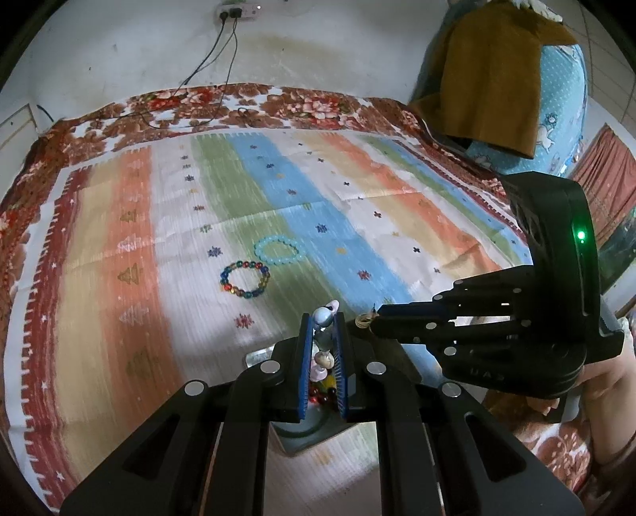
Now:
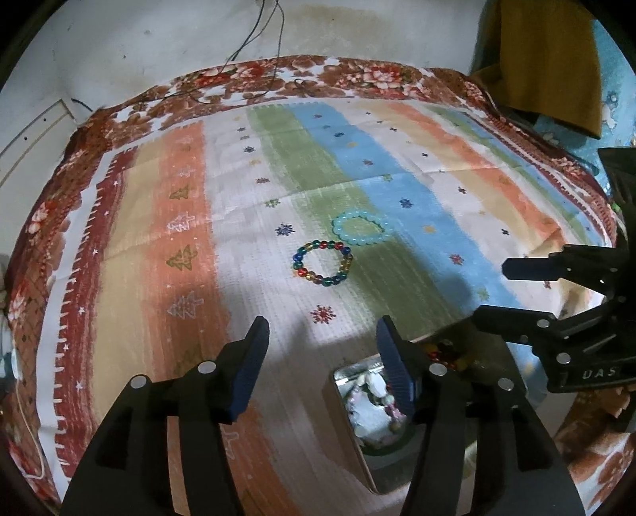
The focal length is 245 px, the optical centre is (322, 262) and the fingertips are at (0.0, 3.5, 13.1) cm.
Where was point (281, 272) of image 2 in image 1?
[211, 287]
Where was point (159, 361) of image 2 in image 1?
[113, 361]
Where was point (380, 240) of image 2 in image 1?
[294, 260]
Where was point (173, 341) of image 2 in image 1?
[124, 344]
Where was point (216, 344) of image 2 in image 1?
[159, 345]
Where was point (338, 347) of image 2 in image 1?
[255, 347]
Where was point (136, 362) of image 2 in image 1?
[94, 363]
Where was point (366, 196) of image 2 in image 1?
[286, 223]
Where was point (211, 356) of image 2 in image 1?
[155, 355]
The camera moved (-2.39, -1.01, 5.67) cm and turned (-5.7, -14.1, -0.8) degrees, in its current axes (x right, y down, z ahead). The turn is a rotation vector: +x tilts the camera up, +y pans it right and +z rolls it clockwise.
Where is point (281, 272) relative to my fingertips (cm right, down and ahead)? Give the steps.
Match in image 1: (211, 287)
Lens distortion: too large to triangulate
Depth: about 25.9 cm
Right of the camera = (x - centre x) * depth / focal length = (281 - 322) * 25.9 / 245 = -4.3 cm
Down from the camera = (y - centre y) * depth / focal length = (272 - 262) * 25.9 / 245 = 1.1 cm
From the fingertips = (right, down, depth) - fingertips = (-4.3, 1.1, 25.9) - (0.0, 3.5, 13.1) = (-4.3, -2.4, 12.8) cm
Between the fingers? no
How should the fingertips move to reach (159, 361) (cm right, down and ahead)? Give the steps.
Match in image 1: (113, 361)
Lens distortion: too large to triangulate
Depth: about 18.3 cm
Right of the camera: about -15.7 cm
Down from the camera: about 9.5 cm
From the fingertips = (right, down, depth) - fingertips = (-15.7, 9.5, 18.3) - (0.0, 3.5, 13.1) = (-15.7, 6.0, 5.2) cm
Between the fingers? no
